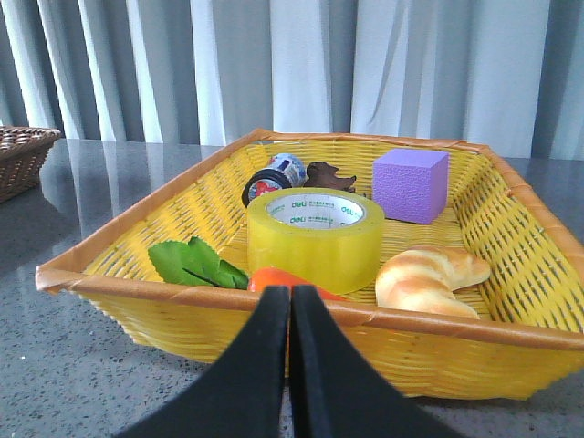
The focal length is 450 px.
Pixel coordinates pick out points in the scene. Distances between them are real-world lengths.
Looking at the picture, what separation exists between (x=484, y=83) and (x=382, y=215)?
431 millimetres

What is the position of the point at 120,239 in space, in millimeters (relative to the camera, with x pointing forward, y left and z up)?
(288, 107, -20)

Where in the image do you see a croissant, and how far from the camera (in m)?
(430, 278), 0.284 m

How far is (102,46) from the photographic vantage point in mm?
782

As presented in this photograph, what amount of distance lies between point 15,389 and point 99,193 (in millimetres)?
335

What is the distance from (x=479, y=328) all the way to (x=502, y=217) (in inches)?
8.28

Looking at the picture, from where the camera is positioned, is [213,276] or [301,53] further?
[301,53]

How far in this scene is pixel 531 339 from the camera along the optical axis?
18.5cm

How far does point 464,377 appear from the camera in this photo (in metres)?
0.224

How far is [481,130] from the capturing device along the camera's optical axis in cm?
69.4

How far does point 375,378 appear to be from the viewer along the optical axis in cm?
7.3

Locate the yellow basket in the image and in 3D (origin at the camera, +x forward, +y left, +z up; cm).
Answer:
(119,228), at (28.9, 10.9, -1.3)

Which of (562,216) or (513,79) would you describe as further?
(513,79)

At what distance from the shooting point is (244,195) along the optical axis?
1.493 feet

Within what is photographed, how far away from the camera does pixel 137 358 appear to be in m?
0.285

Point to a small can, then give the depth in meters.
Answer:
[272,178], 0.445 meters

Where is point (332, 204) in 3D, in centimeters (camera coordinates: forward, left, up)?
(39.0, -3.8, 0.3)

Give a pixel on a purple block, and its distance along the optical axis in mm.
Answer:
(411,184), 432 mm

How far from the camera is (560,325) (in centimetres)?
23.7

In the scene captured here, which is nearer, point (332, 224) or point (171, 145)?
point (332, 224)

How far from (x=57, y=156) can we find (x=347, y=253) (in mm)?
578
